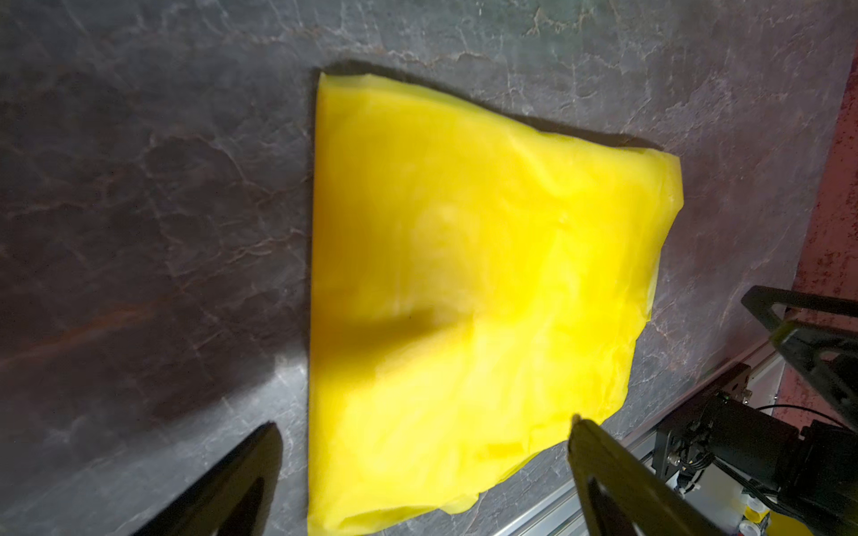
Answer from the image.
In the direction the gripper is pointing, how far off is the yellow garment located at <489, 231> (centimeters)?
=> Approx. 6.5 centimeters.
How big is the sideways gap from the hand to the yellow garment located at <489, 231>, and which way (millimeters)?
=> Maybe 29 millimeters right.
